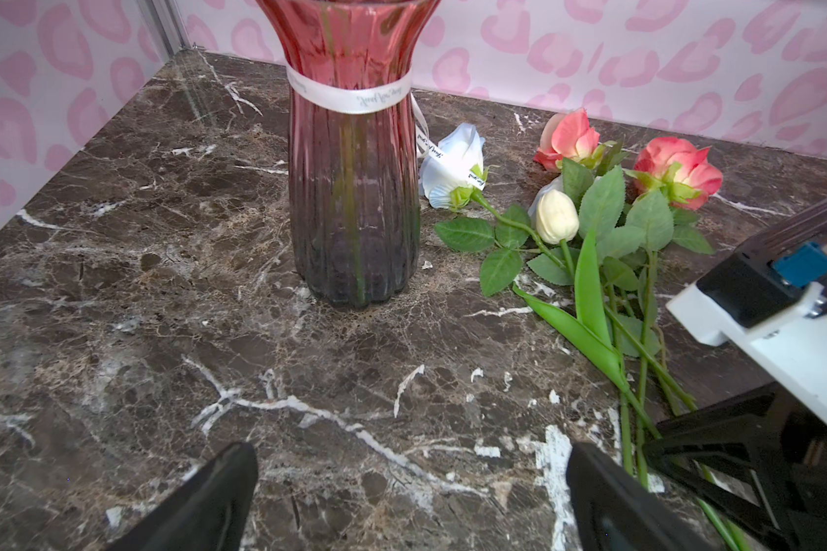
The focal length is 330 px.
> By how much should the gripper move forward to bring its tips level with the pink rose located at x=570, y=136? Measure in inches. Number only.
12.7
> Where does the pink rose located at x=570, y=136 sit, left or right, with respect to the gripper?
right
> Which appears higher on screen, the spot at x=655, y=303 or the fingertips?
the spot at x=655, y=303
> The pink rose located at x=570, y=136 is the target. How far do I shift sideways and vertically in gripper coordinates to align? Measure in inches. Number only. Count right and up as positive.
(6.9, 1.9)
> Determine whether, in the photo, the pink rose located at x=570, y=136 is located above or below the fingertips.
above
